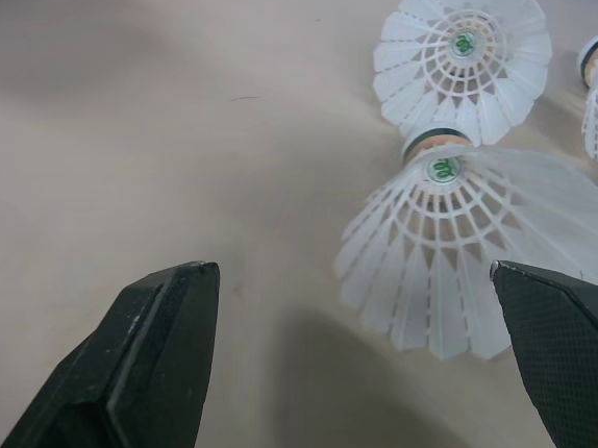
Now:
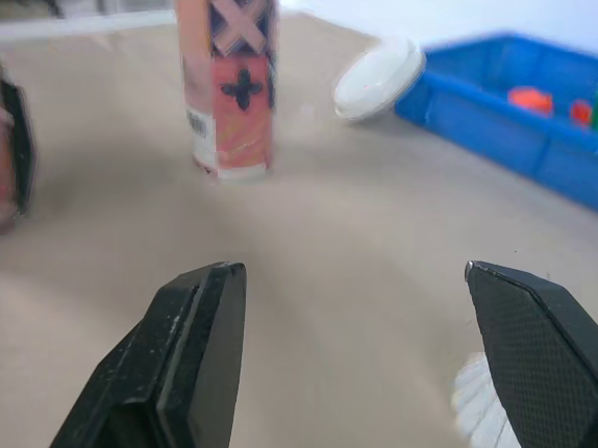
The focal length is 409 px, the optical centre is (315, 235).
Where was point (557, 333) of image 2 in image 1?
on the gripper
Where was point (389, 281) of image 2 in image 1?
[308, 29]
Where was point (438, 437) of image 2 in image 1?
[365, 125]
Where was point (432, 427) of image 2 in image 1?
[360, 119]
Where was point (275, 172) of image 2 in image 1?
out of view
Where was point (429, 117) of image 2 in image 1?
out of view
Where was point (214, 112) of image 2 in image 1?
out of view
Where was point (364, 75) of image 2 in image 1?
out of view
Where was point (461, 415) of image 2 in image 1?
[387, 109]
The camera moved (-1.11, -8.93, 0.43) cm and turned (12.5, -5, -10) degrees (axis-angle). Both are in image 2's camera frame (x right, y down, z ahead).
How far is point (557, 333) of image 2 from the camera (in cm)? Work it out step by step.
Match in image 1: it moves with the camera, so can't triangulate
Depth ≈ 6.6 cm
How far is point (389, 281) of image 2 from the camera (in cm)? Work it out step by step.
Match in image 1: (308, 29)
Lens distortion: small
Without the rotation = (308, 29) rotated by (-12.5, 5, 10) degrees = (369, 135)
Shift in y = 135 − 281 = -146 px
Pixels from centre = 135 − 235 = -100 px
Depth = (focal length × move down − pixels from centre × move ahead) / shift = (409 × (-8.93) − (-100) × 0.43) / (-146) = (-3652.37 − (-43)) / (-146) = -3609.37 / (-146) = 24.7 cm
